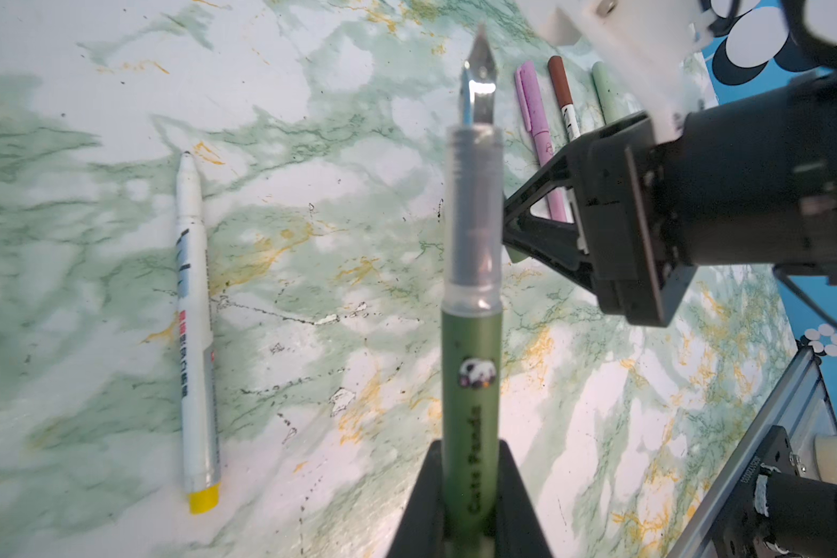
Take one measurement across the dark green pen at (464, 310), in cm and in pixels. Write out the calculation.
Actual size ≈ 1.1 cm
Edges: (441, 310), (501, 311)
Size in the image = sqrt((501 - 441)^2 + (311 - 310)^2) = 60 px
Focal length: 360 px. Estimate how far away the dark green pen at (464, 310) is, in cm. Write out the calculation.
Depth = focal length * actual size / size in the image = 360 * 1.1 / 60 = 6.6 cm
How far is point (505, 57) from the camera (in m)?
0.29
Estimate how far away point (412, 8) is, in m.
0.24
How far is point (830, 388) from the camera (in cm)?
54.9
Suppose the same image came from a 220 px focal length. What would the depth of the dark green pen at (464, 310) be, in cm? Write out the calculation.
Depth = focal length * actual size / size in the image = 220 * 1.1 / 60 = 4.0 cm
